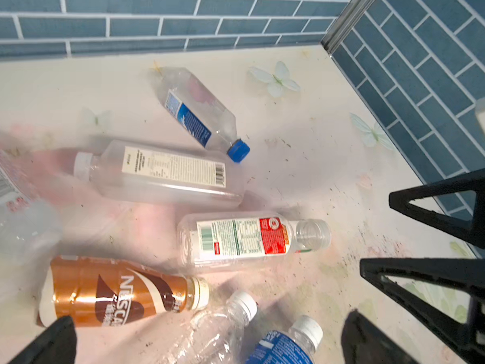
Let me check the distance from the brown coffee bottle @ x=106, y=291 to the frosted bottle @ x=135, y=171.
(a) 41 cm
(b) 12 cm
(c) 75 cm
(d) 22 cm
-> b
I'm wondering whether the white bottle @ x=200, y=112 is less wide than 10 cm.
(a) No
(b) Yes
-> b
Quick one: depth of the frosted bottle @ x=135, y=171?
(a) 31 cm
(b) 64 cm
-> a
Which one is farther, camera-wise: the brown coffee bottle @ x=106, y=291 or the white bottle @ x=200, y=112?
(a) the brown coffee bottle
(b) the white bottle
-> b
Please tell me how long the brown coffee bottle @ x=106, y=291 is.
(a) 8 cm
(b) 16 cm
-> b
